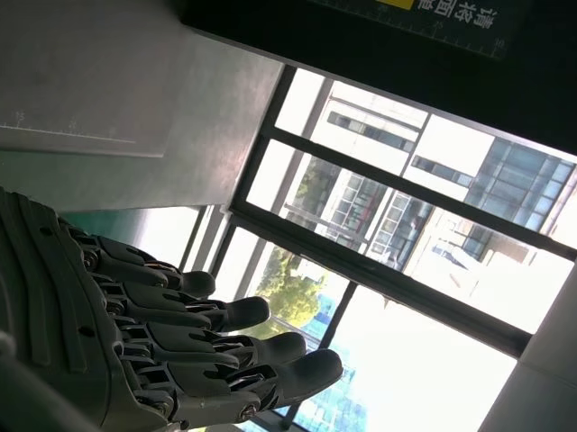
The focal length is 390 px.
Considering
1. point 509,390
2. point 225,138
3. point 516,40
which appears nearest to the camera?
point 516,40

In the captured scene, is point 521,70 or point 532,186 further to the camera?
point 532,186

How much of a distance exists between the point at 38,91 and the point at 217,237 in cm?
205.0

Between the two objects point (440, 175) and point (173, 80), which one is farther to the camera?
point (440, 175)

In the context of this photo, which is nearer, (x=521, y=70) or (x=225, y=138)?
(x=521, y=70)

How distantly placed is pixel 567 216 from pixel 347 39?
2.065m

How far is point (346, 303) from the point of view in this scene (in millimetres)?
2145

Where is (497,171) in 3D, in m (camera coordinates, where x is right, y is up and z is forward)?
(1.041, 0.224, 2.037)

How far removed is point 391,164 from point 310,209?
1.649 feet

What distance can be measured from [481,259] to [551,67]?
6.309 feet

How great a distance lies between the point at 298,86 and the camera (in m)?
2.253

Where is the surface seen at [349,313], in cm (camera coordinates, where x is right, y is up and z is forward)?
(32.6, -53.5, 214.8)

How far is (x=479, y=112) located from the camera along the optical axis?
0.324 m

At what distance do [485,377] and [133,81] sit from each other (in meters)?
2.177

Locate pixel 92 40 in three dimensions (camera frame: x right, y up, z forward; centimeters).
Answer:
(-15.5, 13.9, 29.4)

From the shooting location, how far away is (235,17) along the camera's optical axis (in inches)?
14.65

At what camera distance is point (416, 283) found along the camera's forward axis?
6.812 feet

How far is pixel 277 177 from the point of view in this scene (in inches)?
90.58

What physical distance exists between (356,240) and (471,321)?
2.257 ft

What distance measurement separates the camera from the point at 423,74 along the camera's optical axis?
33.4cm

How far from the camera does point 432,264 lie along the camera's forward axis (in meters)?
2.092

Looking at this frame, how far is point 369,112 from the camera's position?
218.3cm

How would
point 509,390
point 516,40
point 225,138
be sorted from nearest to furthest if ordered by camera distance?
1. point 516,40
2. point 225,138
3. point 509,390
